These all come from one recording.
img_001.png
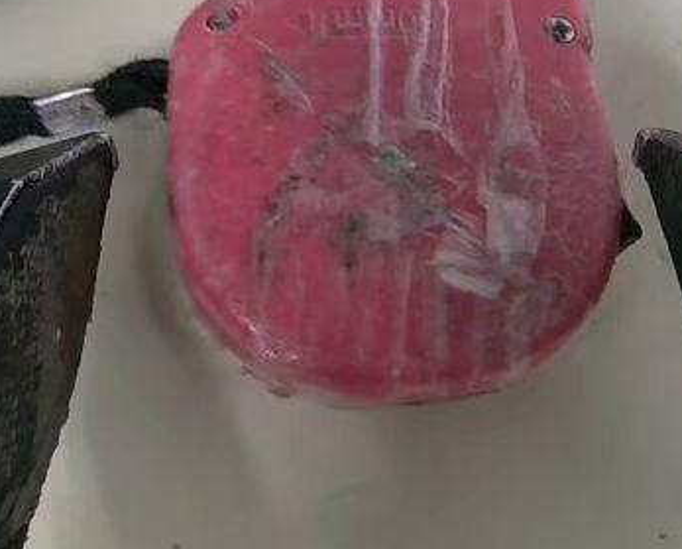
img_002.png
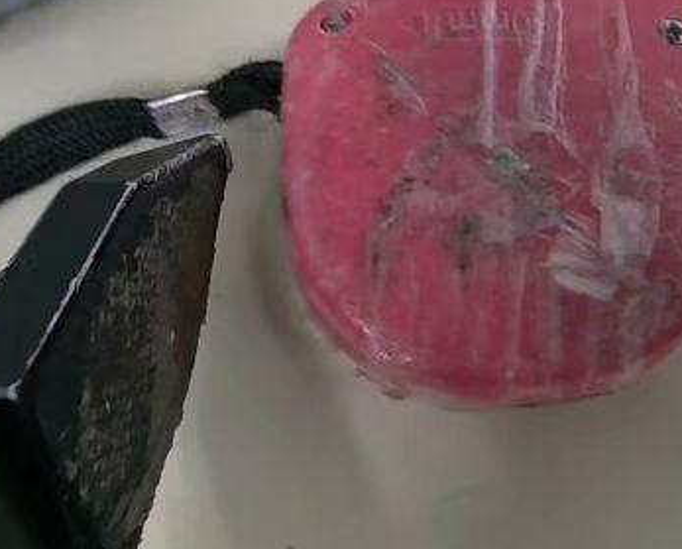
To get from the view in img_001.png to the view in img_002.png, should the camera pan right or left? Left
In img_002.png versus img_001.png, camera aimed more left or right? Left
